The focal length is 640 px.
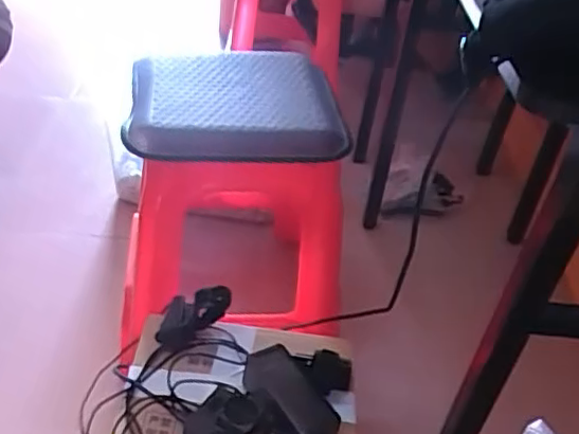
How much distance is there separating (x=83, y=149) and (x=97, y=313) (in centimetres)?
53.9

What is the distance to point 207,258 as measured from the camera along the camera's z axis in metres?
1.579

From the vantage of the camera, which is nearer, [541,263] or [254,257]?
[541,263]

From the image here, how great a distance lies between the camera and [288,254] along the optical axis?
4.924ft

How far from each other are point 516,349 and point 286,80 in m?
0.575

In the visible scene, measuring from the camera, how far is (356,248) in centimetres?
164.4

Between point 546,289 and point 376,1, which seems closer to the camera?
point 546,289

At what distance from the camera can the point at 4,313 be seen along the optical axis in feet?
4.805

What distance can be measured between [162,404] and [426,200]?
1.152 metres

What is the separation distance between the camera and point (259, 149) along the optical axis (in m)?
0.929

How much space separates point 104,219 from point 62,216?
4.88 inches

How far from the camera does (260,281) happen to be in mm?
1559

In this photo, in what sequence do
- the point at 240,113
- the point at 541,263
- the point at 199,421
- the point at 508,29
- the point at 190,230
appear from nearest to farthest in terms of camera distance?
the point at 508,29 → the point at 541,263 → the point at 199,421 → the point at 240,113 → the point at 190,230

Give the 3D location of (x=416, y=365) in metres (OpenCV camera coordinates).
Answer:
(0.295, 0.347, 1.532)

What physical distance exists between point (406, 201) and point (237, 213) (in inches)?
16.68

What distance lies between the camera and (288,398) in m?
0.769

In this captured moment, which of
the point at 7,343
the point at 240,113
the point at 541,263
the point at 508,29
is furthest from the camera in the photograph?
the point at 7,343

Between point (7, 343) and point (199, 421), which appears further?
point (7, 343)

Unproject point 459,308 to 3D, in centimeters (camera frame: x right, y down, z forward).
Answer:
(37.1, 19.9, 143.4)

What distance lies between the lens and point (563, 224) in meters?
0.605

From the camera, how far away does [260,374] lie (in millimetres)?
774

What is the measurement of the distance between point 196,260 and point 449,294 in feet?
1.980

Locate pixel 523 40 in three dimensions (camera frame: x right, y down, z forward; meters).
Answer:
(0.188, -0.142, 0.528)
